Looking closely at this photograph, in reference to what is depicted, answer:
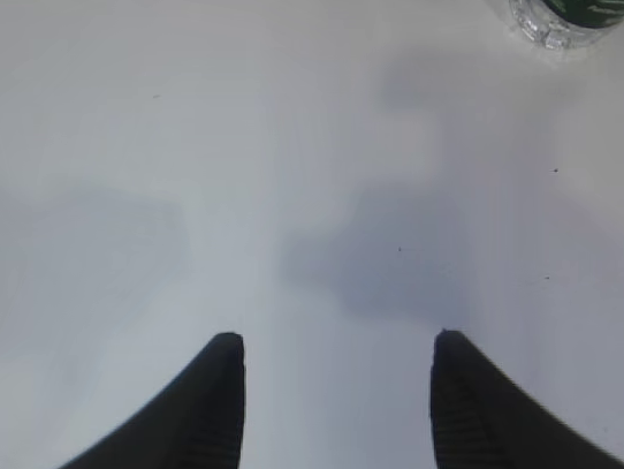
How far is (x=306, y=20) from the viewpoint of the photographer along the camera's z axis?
0.290 metres

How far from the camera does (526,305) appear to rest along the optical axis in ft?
0.918

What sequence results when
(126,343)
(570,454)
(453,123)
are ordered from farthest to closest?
(453,123)
(126,343)
(570,454)

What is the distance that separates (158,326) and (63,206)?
7.0 centimetres

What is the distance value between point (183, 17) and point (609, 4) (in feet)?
0.660

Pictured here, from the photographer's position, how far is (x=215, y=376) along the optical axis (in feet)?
0.321

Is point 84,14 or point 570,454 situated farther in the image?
point 84,14

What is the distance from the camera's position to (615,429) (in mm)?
276

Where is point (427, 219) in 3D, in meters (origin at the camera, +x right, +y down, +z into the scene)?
(0.058, -0.007, 0.281)

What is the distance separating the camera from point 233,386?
0.351 ft

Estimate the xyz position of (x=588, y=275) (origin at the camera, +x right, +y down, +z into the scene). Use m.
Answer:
(0.141, 0.021, 0.286)

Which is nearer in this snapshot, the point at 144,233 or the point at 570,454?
the point at 570,454

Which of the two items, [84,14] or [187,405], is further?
[84,14]

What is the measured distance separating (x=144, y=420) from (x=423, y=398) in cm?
20.3

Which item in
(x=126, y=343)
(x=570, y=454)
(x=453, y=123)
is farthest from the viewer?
(x=453, y=123)

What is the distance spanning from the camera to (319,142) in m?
0.281

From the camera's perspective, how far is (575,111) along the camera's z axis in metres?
0.299

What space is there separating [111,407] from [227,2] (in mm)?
200

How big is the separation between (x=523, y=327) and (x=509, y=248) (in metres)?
0.040

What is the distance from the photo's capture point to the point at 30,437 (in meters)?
0.246

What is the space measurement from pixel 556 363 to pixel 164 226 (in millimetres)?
200

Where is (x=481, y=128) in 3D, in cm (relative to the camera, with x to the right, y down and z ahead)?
(8.8, -5.5, 29.2)

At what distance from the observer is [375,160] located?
283 mm
